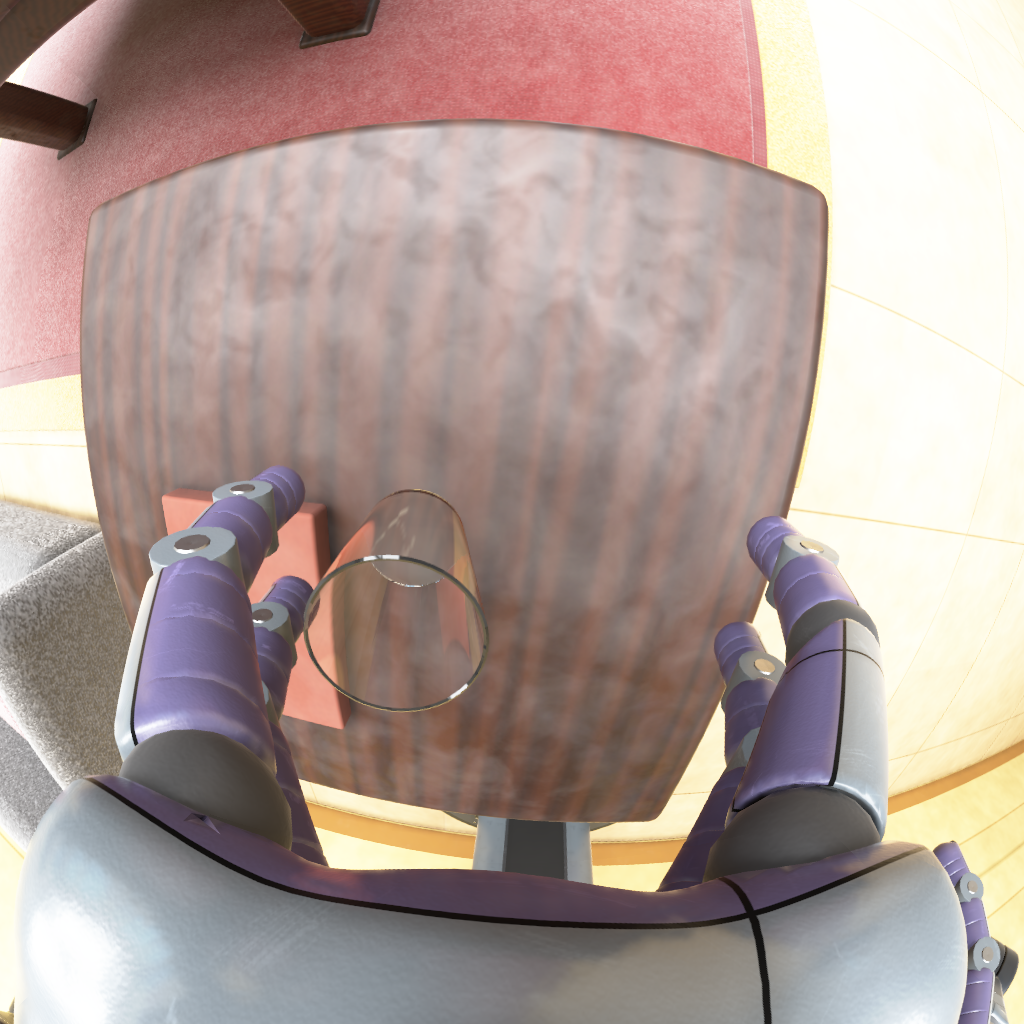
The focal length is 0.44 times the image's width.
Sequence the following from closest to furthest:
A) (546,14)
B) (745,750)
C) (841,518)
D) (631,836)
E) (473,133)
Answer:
1. (745,750)
2. (473,133)
3. (546,14)
4. (841,518)
5. (631,836)

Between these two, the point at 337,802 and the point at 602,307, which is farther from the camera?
the point at 337,802

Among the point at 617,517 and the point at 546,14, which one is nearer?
the point at 617,517

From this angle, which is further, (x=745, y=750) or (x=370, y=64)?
(x=370, y=64)

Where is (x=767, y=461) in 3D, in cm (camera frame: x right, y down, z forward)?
(15.3, -3.0, 23.6)

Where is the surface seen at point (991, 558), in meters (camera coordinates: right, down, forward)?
(1.590, 0.154, 0.859)

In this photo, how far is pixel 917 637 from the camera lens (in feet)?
3.164

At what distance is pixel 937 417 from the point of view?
0.747 metres

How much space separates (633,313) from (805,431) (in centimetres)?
12.9

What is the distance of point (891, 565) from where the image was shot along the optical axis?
888mm

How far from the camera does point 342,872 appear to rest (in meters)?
0.029

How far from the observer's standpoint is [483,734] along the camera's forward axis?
320 millimetres

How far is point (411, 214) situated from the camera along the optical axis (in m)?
0.201

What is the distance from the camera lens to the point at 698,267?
20.2cm

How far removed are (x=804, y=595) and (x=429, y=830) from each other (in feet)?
5.604

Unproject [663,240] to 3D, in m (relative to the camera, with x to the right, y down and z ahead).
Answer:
(0.081, -0.145, 0.199)

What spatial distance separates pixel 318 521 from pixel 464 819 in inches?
38.16

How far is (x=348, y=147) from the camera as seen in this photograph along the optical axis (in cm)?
18.5

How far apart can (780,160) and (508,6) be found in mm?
655

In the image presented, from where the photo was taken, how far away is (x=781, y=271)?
19.7cm

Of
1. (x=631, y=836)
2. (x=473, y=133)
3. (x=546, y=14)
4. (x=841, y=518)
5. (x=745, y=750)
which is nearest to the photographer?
(x=745, y=750)

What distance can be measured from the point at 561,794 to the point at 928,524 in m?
1.216

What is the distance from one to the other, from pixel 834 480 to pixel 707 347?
87.1 centimetres
